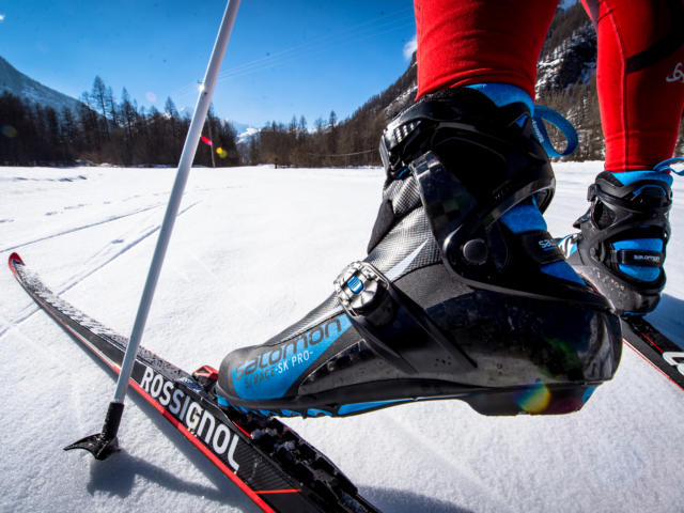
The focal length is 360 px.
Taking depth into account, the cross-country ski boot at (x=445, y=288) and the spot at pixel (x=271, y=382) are seventeen centimetres apart.
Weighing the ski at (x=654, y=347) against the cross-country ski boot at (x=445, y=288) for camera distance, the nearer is the cross-country ski boot.
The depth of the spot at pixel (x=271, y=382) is thirty-one centimetres.
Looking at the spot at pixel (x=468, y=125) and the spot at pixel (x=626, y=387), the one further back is the spot at pixel (x=626, y=387).
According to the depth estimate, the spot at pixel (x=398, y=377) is twenty-seven centimetres from the camera.
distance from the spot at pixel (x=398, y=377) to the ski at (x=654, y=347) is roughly forty-one centimetres
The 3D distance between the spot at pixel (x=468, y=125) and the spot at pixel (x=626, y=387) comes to thirty-eight centimetres.
